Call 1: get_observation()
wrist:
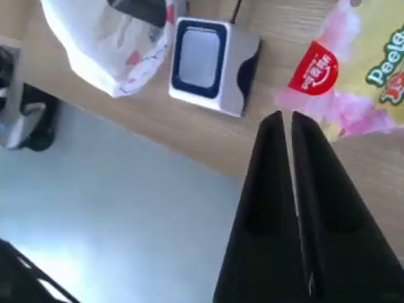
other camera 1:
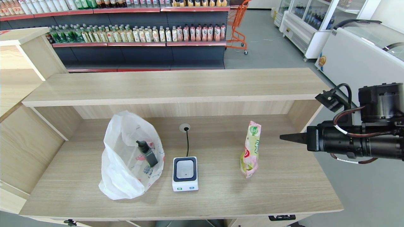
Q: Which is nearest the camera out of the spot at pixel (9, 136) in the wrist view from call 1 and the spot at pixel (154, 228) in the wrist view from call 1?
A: the spot at pixel (154, 228) in the wrist view from call 1
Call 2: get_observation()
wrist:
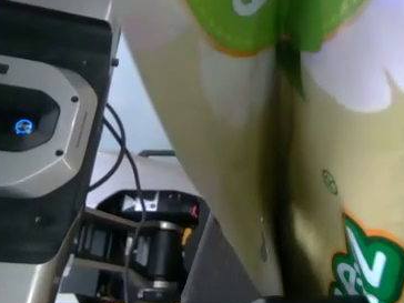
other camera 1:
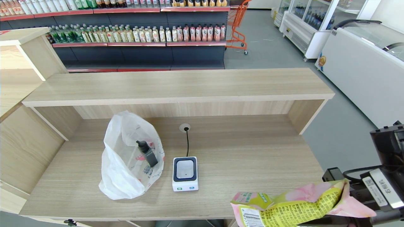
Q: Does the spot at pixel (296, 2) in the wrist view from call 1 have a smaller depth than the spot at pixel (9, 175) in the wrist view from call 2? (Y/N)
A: N
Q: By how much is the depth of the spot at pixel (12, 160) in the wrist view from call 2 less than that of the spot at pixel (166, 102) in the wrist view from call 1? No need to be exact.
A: 0.2 meters
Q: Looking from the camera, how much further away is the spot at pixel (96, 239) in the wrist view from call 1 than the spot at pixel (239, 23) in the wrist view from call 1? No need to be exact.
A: 1.4 meters
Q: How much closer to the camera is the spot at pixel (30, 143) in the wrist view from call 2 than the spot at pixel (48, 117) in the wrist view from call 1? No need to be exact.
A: 1.7 meters
